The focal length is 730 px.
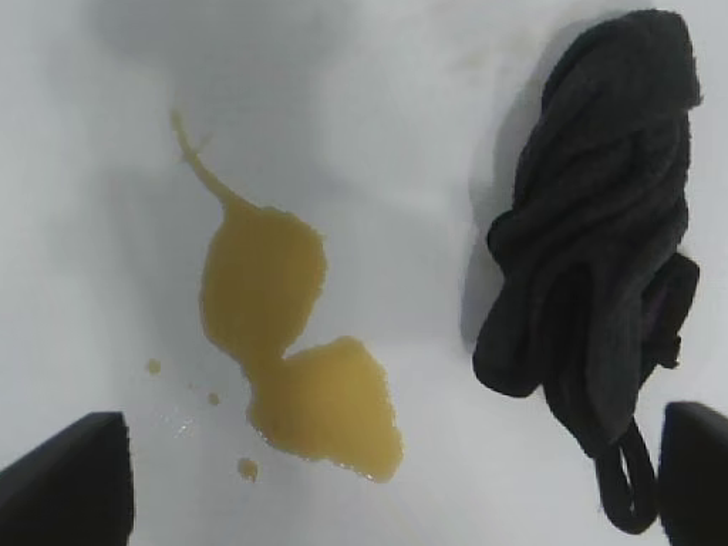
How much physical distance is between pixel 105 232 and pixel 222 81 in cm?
7.7

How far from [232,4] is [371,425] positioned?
0.521 ft

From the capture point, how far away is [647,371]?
0.725ft

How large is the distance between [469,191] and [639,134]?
2.43 inches

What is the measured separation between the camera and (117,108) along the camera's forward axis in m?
0.282

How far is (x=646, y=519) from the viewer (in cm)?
23.1

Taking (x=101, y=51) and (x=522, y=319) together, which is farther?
(x=101, y=51)

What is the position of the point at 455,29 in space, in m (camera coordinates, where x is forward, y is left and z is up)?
(0.238, -0.030, 0.080)

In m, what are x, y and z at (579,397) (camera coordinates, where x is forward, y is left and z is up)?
(0.196, -0.058, -0.034)

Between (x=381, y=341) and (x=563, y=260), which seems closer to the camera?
(x=563, y=260)

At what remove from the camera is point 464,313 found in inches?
9.77

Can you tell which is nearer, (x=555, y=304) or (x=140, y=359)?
(x=555, y=304)

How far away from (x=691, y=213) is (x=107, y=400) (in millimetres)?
228

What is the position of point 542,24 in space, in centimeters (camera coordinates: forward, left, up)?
(22.9, -5.6, 7.8)

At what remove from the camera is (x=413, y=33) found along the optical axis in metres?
0.243

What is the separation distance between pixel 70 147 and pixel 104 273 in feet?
0.168

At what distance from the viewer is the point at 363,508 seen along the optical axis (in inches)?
10.53

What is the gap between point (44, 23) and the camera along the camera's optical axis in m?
0.288

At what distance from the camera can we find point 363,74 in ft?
0.819

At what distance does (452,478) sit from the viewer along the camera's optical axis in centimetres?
25.6

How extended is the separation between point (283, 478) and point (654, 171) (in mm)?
171
